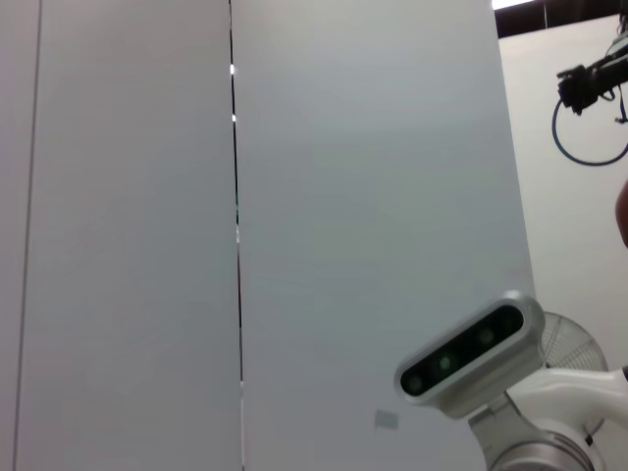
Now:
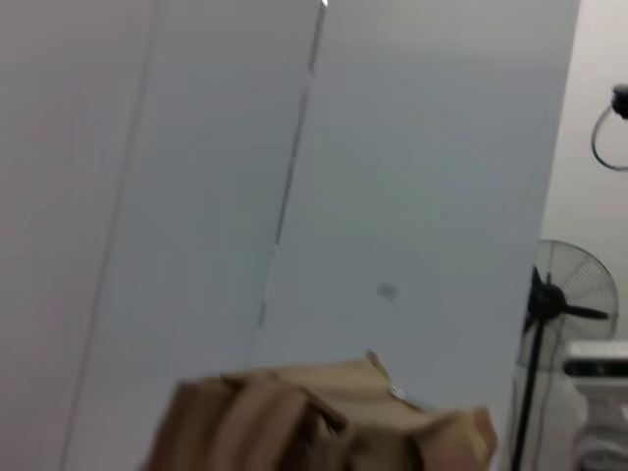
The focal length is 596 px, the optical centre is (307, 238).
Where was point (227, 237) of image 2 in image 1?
[193, 408]
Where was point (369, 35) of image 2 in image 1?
[304, 147]
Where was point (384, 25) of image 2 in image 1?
[317, 133]
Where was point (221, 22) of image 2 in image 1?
[139, 161]
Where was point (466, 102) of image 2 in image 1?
[426, 192]
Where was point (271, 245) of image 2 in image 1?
[247, 402]
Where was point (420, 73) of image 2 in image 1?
[368, 173]
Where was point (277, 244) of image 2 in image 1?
[254, 399]
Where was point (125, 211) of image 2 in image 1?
[52, 414]
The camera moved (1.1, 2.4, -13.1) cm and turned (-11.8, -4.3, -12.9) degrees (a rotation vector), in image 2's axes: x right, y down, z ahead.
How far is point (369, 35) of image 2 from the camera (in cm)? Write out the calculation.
In image 1: (304, 147)
Lens distortion: small
With the camera's turn undone = (304, 147) rotated by (11.8, 4.3, 12.9) degrees = (386, 23)
Disparity in x = 386 - 369 = 17 px
Pixels from centre = 386 - 307 = 79 px
Depth = (focal length * move right - pixels from centre * move ahead) / disparity = (596 * 1.1 - 79 * (-13.1)) / 17 = (655.6 - (-1034.9)) / 17 = 1690.5 / 17 = 99.4 cm
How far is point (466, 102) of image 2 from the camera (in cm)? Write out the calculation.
In image 1: (426, 192)
Lens distortion: small
With the camera's turn undone = (426, 192) rotated by (11.8, 4.3, 12.9) degrees = (500, 99)
Disparity in x = 500 - 466 = 34 px
Pixels from centre = 500 - 307 = 193 px
Depth = (focal length * move right - pixels from centre * move ahead) / disparity = (596 * 1.1 - 193 * (-13.1)) / 34 = (655.6 - (-2528.3)) / 34 = 3183.9 / 34 = 93.6 cm
